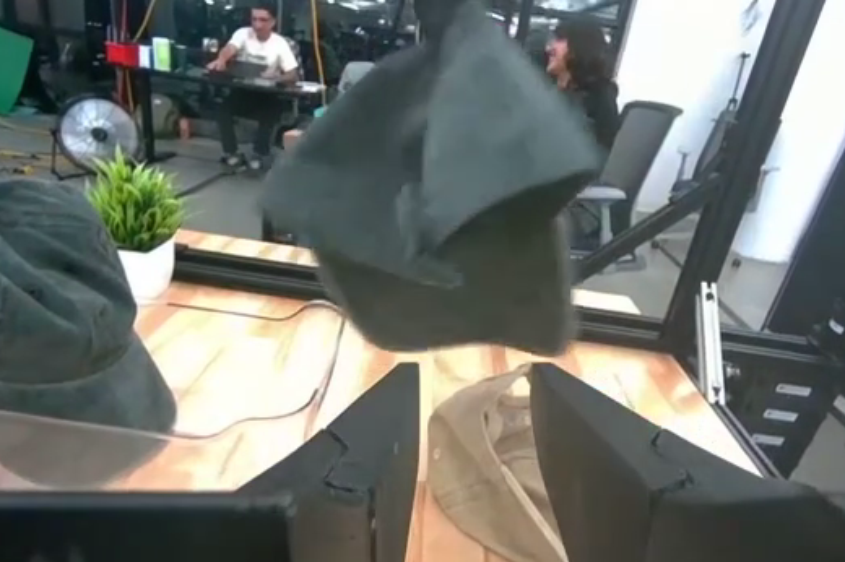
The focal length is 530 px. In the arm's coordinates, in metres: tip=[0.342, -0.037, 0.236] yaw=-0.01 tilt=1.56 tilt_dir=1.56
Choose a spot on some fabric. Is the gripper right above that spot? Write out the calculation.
Fabric: at (21, 302)
Spot straight below the gripper: below the image
Error right in the image: about -0.248 m
Error up in the image: about 0.195 m
Image right, in the arm's axes = (cos(yaw), sin(yaw)) = (cos(-0.01), sin(-0.01)) = (1.000, -0.010)
Image up, in the arm's axes = (-sin(yaw), cos(yaw)) = (0.010, 1.000)
Move = error right * image right + error up * image up = -0.248 * (1.000, -0.010) + 0.195 * (0.010, 1.000) = (-0.246, 0.197) m
New position = tip + move = (0.342, -0.037) + (-0.246, 0.197) = (0.096, 0.160) m
Distance to move = sqrt((-0.246)^2 + 0.197^2) = 0.315 m
Lined up (within 0.02 m)? 0.315 >= 0.02, so no
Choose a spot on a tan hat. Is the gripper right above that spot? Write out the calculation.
Tan hat: at (483, 470)
Spot straight below the gripper: below the image
Error right in the image: about 0.048 m
Error up in the image: about 0.212 m
Image right, in the arm's axes = (cos(yaw), sin(yaw)) = (cos(-0.01), sin(-0.01)) = (1.000, -0.010)
Image up, in the arm's axes = (-sin(yaw), cos(yaw)) = (0.010, 1.000)
Move = error right * image right + error up * image up = 0.048 * (1.000, -0.010) + 0.212 * (0.010, 1.000) = (0.050, 0.212) m
New position = tip + move = (0.342, -0.037) + (0.050, 0.212) = (0.392, 0.175) m
Distance to move = sqrt(0.050^2 + 0.212^2) = 0.218 m
Lined up (within 0.02 m)? 0.218 >= 0.02, so no
